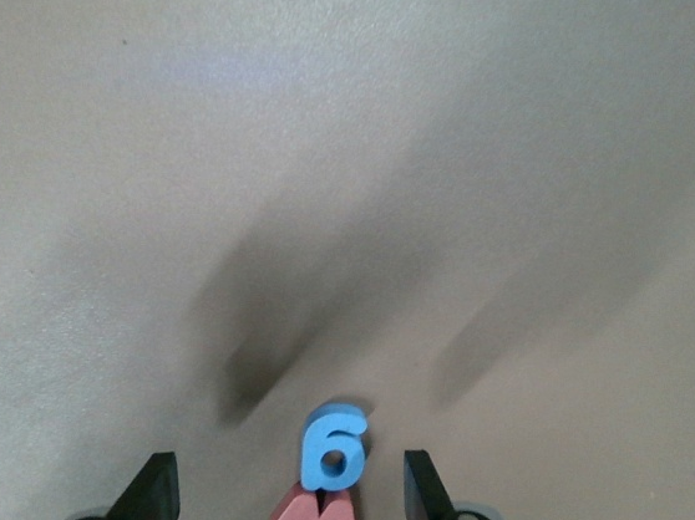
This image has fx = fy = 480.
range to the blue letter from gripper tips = 2 cm
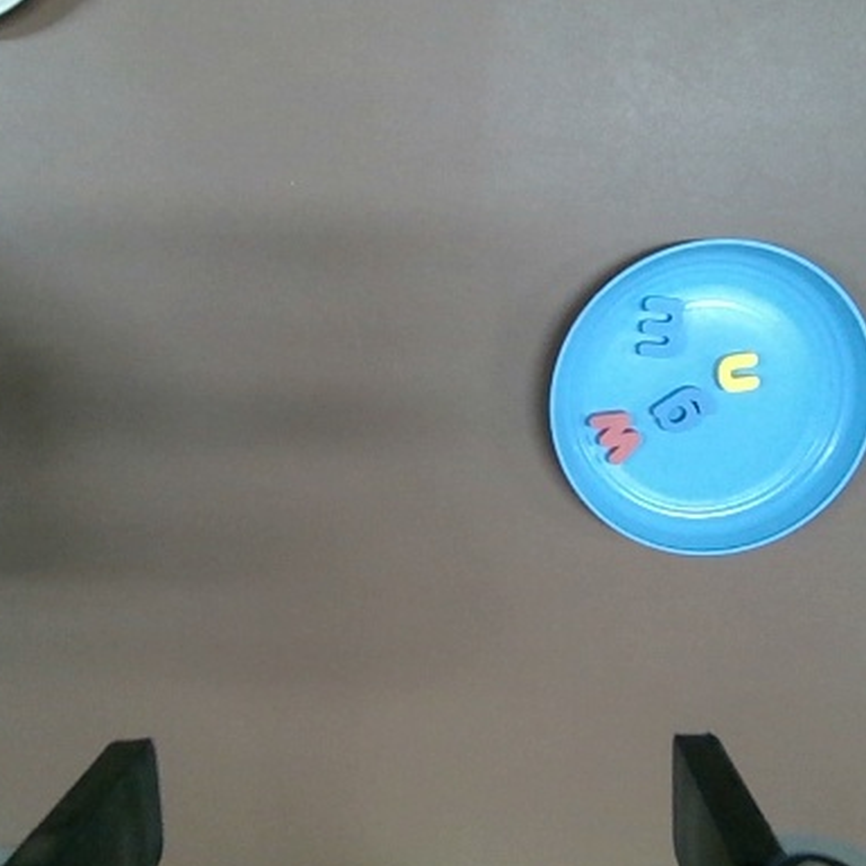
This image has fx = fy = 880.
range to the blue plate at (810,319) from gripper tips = 44 cm
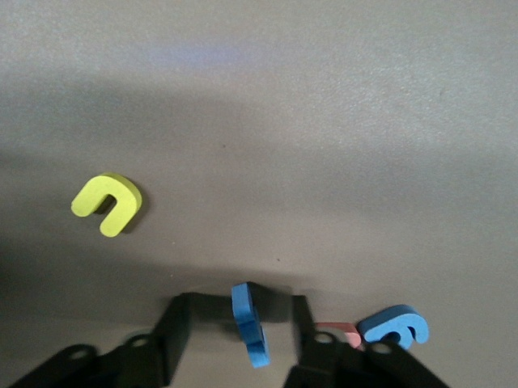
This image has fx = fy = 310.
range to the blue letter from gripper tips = 3 cm
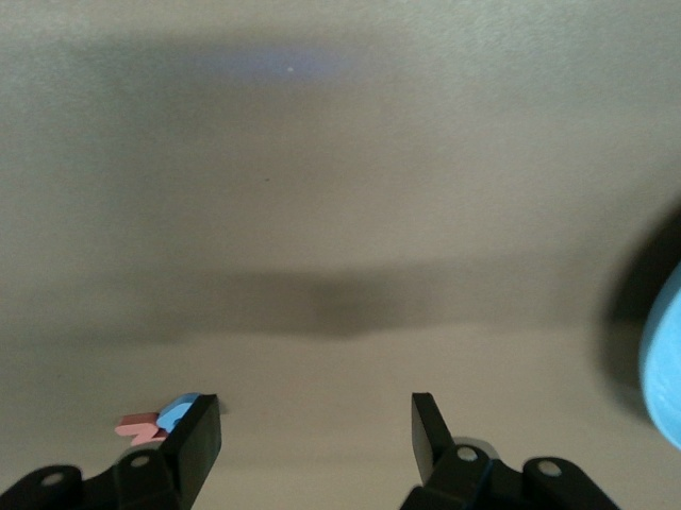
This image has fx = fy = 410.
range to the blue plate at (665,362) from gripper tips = 19 cm
